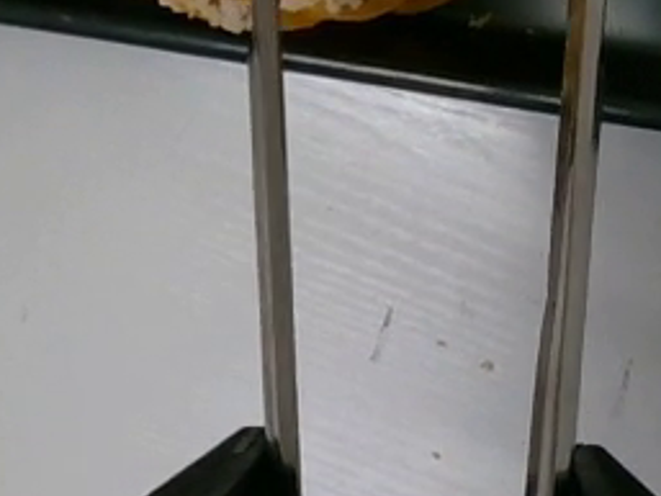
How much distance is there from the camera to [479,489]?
26.5 cm

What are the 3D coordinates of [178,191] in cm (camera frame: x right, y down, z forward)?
(-4.0, -1.5, 28.1)

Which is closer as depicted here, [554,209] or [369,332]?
[554,209]

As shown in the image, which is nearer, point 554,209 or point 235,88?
point 554,209

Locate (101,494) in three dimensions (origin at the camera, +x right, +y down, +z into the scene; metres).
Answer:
(-0.068, 0.075, 0.309)

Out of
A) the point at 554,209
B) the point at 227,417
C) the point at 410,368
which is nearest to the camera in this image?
the point at 554,209

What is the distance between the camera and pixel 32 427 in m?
0.313

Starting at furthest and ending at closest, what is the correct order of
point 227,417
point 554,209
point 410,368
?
point 227,417 > point 410,368 > point 554,209

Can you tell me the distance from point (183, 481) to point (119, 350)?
0.180m

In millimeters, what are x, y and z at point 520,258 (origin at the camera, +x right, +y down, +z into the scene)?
(48, 3, 250)

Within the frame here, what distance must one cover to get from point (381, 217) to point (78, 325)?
0.323 feet

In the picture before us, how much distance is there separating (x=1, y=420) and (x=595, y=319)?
18.3 cm

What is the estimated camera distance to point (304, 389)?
0.278 meters

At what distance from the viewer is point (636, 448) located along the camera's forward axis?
0.247 m

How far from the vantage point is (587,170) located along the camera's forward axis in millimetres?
234

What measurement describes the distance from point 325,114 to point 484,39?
0.046 m

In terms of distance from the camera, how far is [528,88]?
22.5 cm

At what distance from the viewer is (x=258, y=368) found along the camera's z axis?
28.2 cm

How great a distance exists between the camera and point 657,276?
238mm

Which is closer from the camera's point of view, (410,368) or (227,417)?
(410,368)

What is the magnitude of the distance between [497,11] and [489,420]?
4.03 inches

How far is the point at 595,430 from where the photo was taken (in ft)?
0.822

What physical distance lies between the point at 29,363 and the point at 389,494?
0.376ft
